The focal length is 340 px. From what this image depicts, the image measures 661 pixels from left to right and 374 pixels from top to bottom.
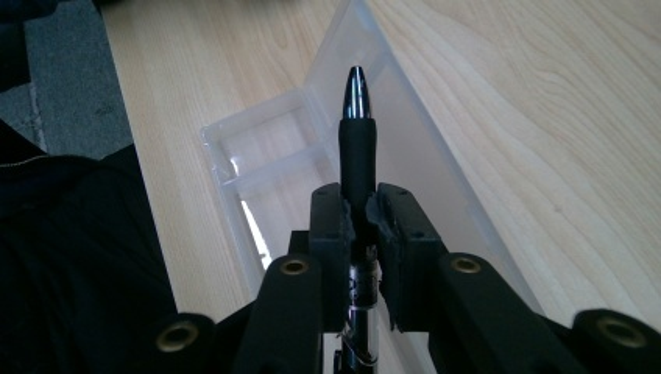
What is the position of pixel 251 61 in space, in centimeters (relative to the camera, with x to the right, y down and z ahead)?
(-5.7, -9.2, 24.8)

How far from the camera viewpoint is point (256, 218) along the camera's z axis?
21.4 centimetres

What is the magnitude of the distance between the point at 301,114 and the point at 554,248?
175 millimetres

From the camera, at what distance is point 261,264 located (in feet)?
0.676

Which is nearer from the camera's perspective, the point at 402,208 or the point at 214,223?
the point at 402,208

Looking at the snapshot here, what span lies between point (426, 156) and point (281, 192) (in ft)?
0.313

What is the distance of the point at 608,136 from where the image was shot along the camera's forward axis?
20.9 centimetres

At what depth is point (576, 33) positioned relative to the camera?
0.231 meters

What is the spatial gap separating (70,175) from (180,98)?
209mm

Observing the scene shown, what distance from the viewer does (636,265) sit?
0.187 meters

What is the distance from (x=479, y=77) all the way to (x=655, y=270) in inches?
5.89

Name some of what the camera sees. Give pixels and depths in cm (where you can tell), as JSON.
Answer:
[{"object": "black pen", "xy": [357, 147], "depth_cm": 9.1}, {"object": "clear plastic box", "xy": [265, 179]}]

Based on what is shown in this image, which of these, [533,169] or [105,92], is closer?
[533,169]

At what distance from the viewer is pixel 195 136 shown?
235mm

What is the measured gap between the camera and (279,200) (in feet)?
0.710

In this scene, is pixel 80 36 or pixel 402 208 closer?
pixel 402 208

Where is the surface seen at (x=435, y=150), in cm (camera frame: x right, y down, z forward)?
(6.8, -2.3, 21.7)

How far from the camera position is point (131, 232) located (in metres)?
0.294
